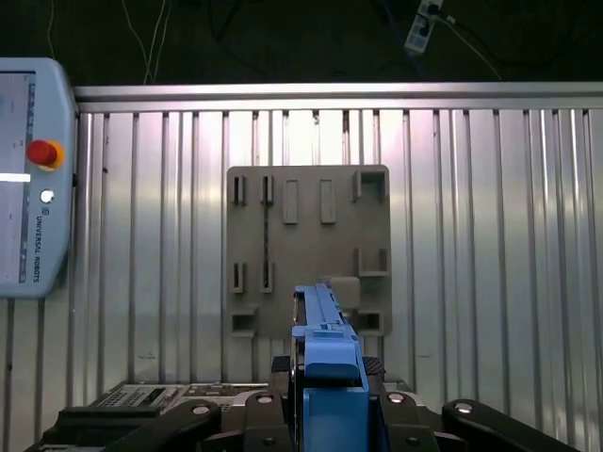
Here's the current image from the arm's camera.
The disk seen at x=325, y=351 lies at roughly 12.6cm from the camera.
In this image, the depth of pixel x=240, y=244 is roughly 47.8cm.
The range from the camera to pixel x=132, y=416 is 33.7cm.
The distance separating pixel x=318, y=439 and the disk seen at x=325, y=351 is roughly 2.7cm.
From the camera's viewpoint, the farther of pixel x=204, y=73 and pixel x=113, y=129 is pixel x=204, y=73.
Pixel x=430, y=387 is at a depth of 47.2cm.
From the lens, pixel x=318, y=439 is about 12.0cm away.
